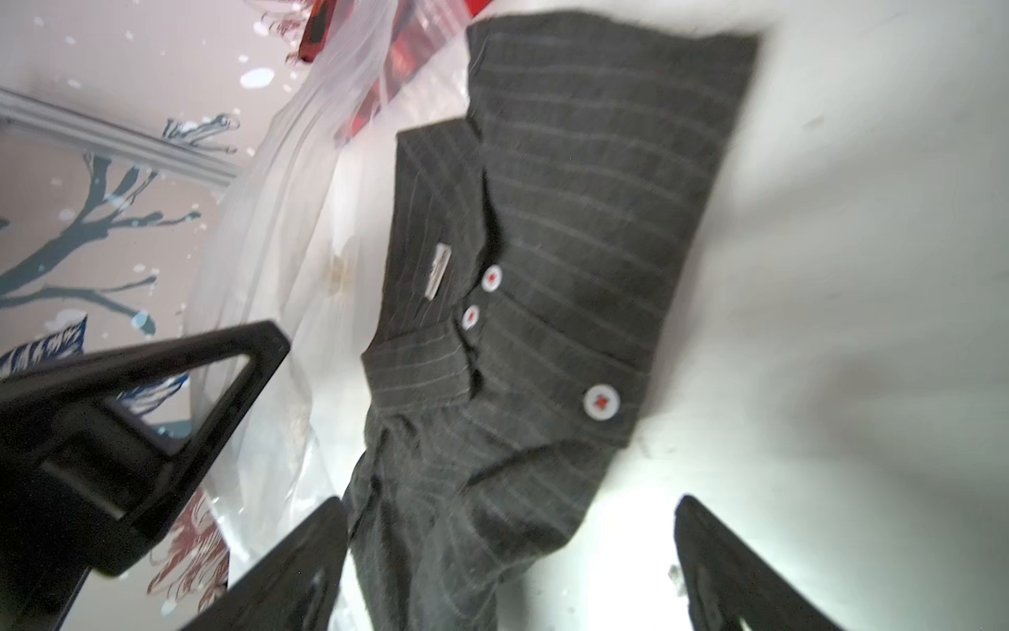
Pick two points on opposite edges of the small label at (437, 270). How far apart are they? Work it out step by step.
True size ≈ 3.4 cm
Edge pixels: (431, 299), (444, 244)
Size in the image = √((444 − 431)² + (299 − 244)²) = 57 px
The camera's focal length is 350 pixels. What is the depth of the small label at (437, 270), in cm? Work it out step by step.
Depth = focal length × true size / size in the image = 350 × 3.4 / 57 = 20.9 cm
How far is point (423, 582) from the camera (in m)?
0.17
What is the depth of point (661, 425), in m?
0.14
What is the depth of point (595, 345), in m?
0.15
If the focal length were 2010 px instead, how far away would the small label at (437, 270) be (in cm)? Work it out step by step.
Depth = focal length × true size / size in the image = 2010 × 3.4 / 57 = 119.9 cm
